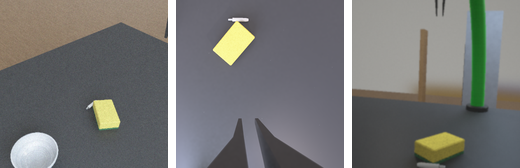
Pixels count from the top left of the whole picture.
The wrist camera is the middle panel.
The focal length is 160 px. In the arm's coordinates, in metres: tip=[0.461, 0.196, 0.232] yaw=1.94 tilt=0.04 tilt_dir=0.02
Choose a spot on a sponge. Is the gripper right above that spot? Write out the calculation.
Sponge: at (234, 43)
Spot straight below the gripper: (241, 76)
Error right in the picture ≈ -0.020 m
Error up in the picture ≈ 0.088 m
Picture right, in the arm's axes = (cos(yaw), sin(yaw)) = (cos(1.94), sin(1.94)) = (-0.361, 0.933)
Picture up, in the arm's axes = (-sin(yaw), cos(yaw)) = (-0.933, -0.361)
Move = error right × picture right + error up × picture up = -0.020 × (-0.361, 0.933) + 0.088 × (-0.933, -0.361) = (-0.075, -0.050) m
New position = tip + move = (0.461, 0.196) + (-0.075, -0.050) = (0.386, 0.146) m
Distance to move = √((-0.075)² + (-0.050)²) = 0.090 m
Lined up (within 0.02 m)? 0.090 ≥ 0.02, so no
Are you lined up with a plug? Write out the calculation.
Plug: at (238, 19)
Spot straight below the gripper: (241, 76)
Error right in the picture ≈ -0.008 m
Error up in the picture ≈ 0.147 m
Picture right, in the arm's axes = (cos(yaw), sin(yaw)) = (cos(1.94), sin(1.94)) = (-0.361, 0.933)
Picture up, in the arm's axes = (-sin(yaw), cos(yaw)) = (-0.933, -0.361)
Move = error right × picture right + error up × picture up = -0.008 × (-0.361, 0.933) + 0.147 × (-0.933, -0.361) = (-0.134, -0.061) m
New position = tip + move = (0.461, 0.196) + (-0.134, -0.061) = (0.327, 0.135) m
Distance to move = √((-0.134)² + (-0.061)²) = 0.147 m
Lined up (within 0.02 m)? 0.147 ≥ 0.02, so no
